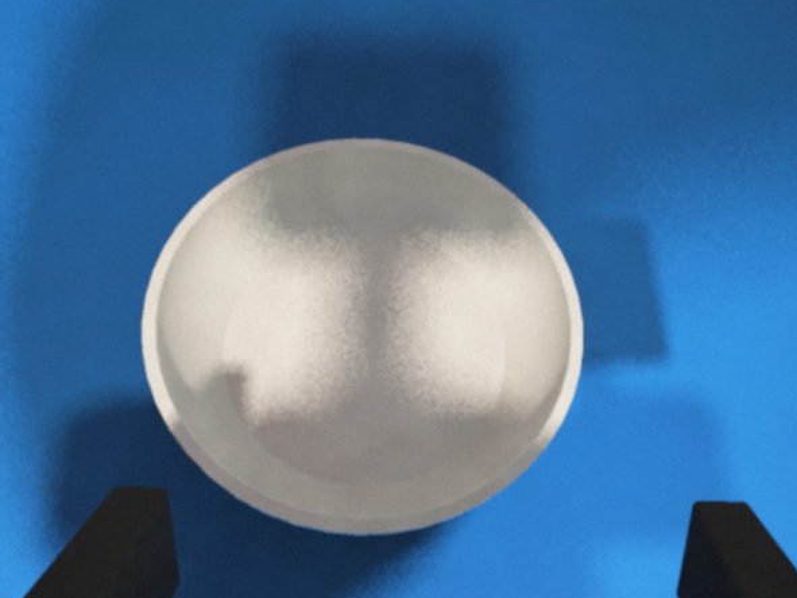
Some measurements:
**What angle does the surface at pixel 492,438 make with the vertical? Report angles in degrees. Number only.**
45

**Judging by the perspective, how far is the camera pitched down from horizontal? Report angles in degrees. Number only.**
62

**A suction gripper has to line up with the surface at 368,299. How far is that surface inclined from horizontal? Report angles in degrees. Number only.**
0

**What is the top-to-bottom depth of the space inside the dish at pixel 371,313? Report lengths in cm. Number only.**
1.8

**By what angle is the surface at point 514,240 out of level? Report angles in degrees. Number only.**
67

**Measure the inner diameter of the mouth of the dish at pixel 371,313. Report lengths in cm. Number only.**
8.2

